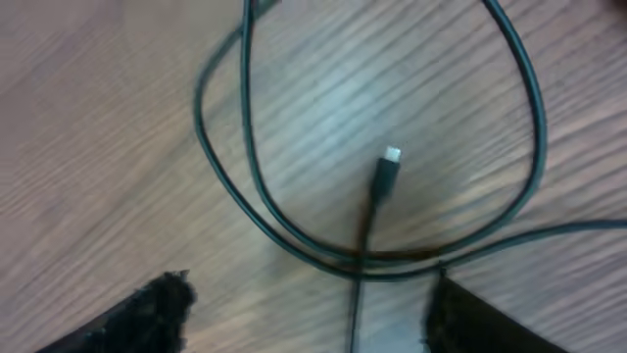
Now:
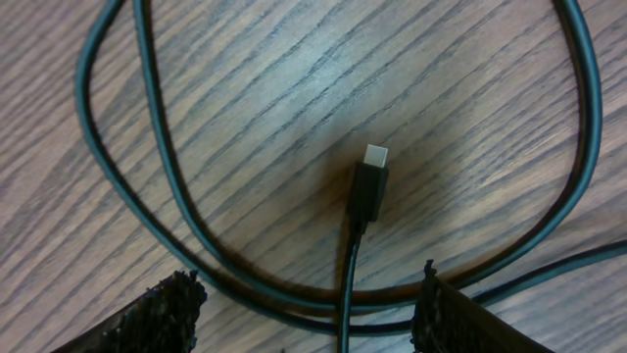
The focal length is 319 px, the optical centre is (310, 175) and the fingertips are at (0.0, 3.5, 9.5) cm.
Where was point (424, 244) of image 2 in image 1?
[422, 221]
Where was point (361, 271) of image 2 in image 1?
[376, 237]
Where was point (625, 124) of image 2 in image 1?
[565, 147]
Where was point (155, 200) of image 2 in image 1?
[237, 176]
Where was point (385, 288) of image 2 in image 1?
[392, 251]
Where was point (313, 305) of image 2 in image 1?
[340, 257]
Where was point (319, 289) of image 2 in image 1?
[346, 248]
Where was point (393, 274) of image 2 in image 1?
[398, 241]
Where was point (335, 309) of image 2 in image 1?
[355, 261]
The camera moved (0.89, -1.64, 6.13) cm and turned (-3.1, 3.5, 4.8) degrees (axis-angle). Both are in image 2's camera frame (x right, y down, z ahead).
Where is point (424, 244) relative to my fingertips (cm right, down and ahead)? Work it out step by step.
In image 1: (422, 221)
Lens distortion: small
Corrected for the turn = (422, 221) rotated by (3.1, -3.5, -4.8) degrees = (403, 194)
Parallax in y = 194 - 244 = -50 px
Pixels from centre = 194 - 175 = 19 px
Depth = (focal length * move down - pixels from centre * move ahead) / parallax = (319 * (-1.64) - 19 * 6.13) / (-50) = (-523.16 - 116.47) / (-50) = -639.63 / (-50) = 12.8 cm
Right of the camera = (x - centre x) * depth / focal length = (424 - 310) * 12.8 / 319 = 4.6 cm
Down from the camera = (y - centre y) * depth / focal length = (244 - 175) * 12.8 / 319 = 2.8 cm
Offset = (right, down, depth) - fingertips = (4.6, 2.8, 12.8) - (0.0, 3.5, 9.5) = (4.6, -0.7, 3.3) cm
Between the fingers? no
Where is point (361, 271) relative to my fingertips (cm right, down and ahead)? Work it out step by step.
In image 1: (376, 237)
Lens distortion: small
Corrected for the turn = (376, 237) rotated by (3.1, -3.5, -4.8) degrees = (360, 214)
Parallax in y = 214 - 271 = -57 px
Pixels from centre = 214 - 175 = 39 px
Depth = (focal length * move down - pixels from centre * move ahead) / parallax = (319 * (-1.64) - 39 * 6.13) / (-57) = (-523.16 - 239.07) / (-57) = -762.23 / (-57) = 13.4 cm
Right of the camera = (x - centre x) * depth / focal length = (361 - 310) * 13.4 / 319 = 2.1 cm
Down from the camera = (y - centre y) * depth / focal length = (271 - 175) * 13.4 / 319 = 4.0 cm
Offset = (right, down, depth) - fingertips = (2.1, 4.0, 13.4) - (0.0, 3.5, 9.5) = (2.1, 0.5, 3.9) cm
Between the fingers? no
